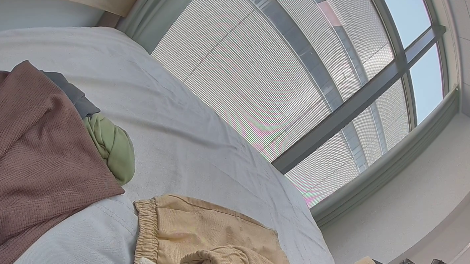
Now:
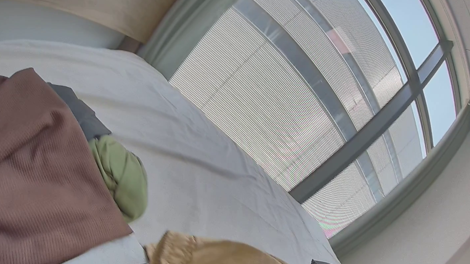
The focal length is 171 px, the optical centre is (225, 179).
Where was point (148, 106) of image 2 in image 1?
[131, 83]
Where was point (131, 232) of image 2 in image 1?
[123, 191]
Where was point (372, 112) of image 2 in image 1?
[360, 86]
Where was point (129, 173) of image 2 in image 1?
[118, 144]
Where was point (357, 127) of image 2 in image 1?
[344, 99]
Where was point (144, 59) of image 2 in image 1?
[125, 33]
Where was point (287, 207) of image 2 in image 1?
[267, 176]
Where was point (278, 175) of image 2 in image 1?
[265, 146]
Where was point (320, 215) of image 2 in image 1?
[306, 186]
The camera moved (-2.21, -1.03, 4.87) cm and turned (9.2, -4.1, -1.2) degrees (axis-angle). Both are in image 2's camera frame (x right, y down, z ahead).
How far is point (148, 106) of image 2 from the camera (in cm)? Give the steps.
Match in image 1: (131, 83)
Lens distortion: too large to triangulate
Depth by eye ≈ 46.4 cm
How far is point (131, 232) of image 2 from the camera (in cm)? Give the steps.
Match in image 1: (123, 191)
Lens distortion: too large to triangulate
Depth by eye ≈ 17.5 cm
